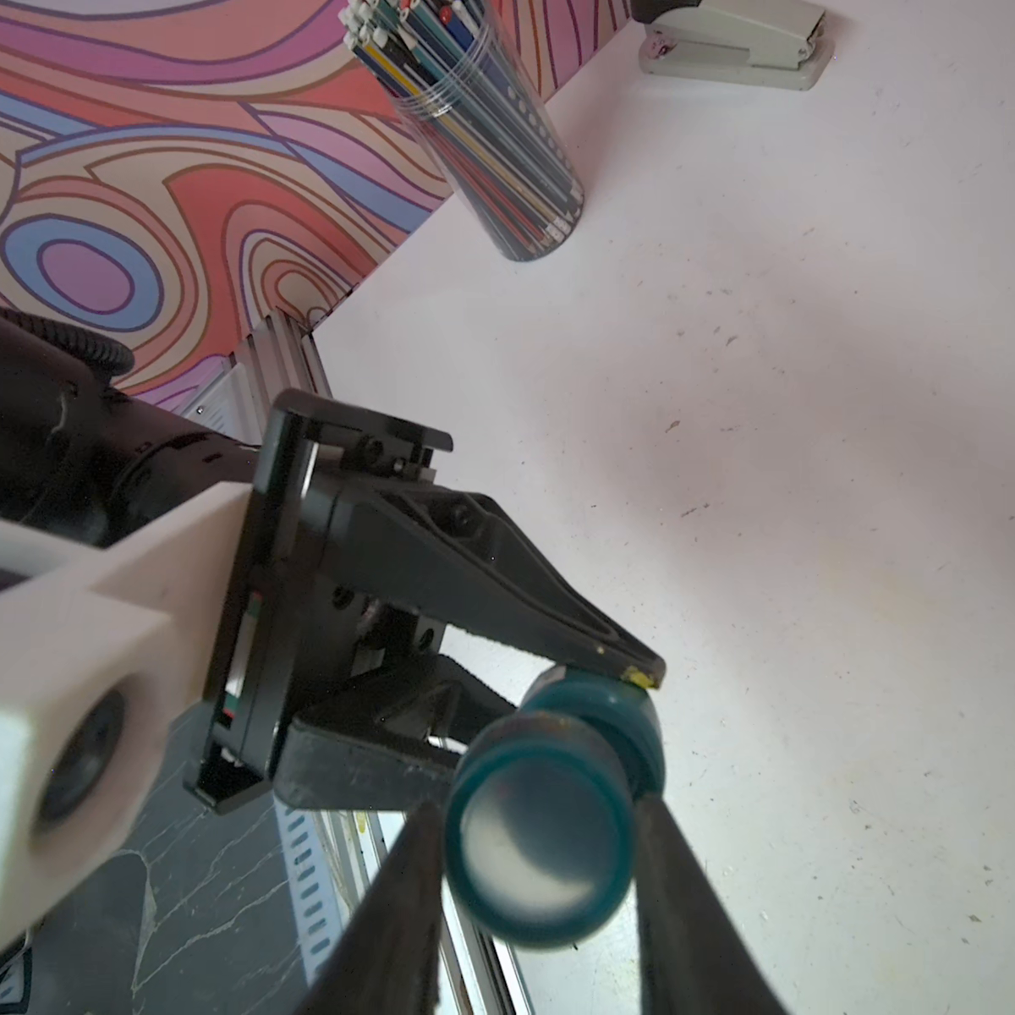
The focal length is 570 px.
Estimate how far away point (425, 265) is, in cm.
52.9
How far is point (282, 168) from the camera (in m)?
0.536
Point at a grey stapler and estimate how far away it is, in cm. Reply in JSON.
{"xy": [721, 40], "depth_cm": 40.5}
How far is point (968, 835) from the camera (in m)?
0.252
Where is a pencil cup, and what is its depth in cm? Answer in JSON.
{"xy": [479, 121], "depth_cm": 37.1}
